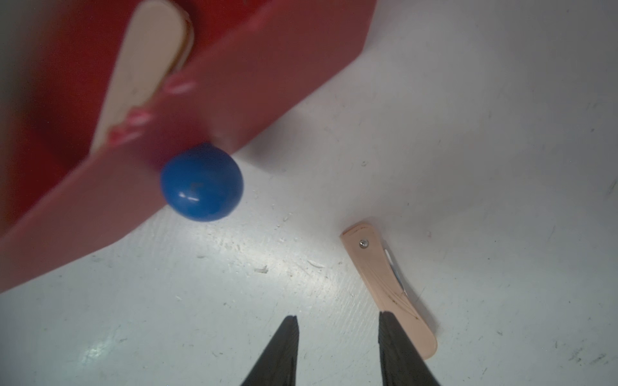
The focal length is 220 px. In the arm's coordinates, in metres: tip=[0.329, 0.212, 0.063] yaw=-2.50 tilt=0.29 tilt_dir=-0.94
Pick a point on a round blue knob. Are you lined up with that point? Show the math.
Round blue knob: pixel (202, 184)
Going straight down, the gripper lands at: (324, 265)
Offset right in the picture ≈ -0.050 m
Offset up in the picture ≈ 0.057 m
Picture right, in the arm's axes = (cos(yaw), sin(yaw)) = (cos(-2.50), sin(-2.50)) = (-0.801, -0.598)
Picture up, in the arm's axes = (-sin(yaw), cos(yaw)) = (0.598, -0.801)
Move = offset right * picture right + offset up * picture up = -0.050 * (-0.801, -0.598) + 0.057 * (0.598, -0.801) = (0.074, -0.016) m
Goal = tip + move = (0.329, 0.212) + (0.074, -0.016) = (0.403, 0.196) m
Length of the move = sqrt(0.074^2 + (-0.016)^2) = 0.076 m
Lined up (within 0.02 m)? 0.076 >= 0.02, so no
